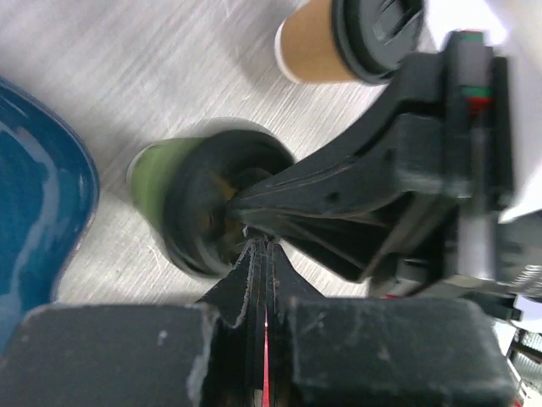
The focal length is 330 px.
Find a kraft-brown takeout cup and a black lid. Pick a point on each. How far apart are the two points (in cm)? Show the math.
Kraft-brown takeout cup: pixel (326, 42), depth ≈ 24.5 cm
Black lid: pixel (212, 199), depth ≈ 16.9 cm
Gap in the image plane ≈ 13.7 cm
Depth gap = 24.5 - 16.9 = 7.6 cm
Distance = sqrt(gap in the image plane^2 + depth gap^2) = sqrt(13.7^2 + 7.6^2) = 15.7 cm
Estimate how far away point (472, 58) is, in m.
0.098
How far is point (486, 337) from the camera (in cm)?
3.3
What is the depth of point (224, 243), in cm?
17.6
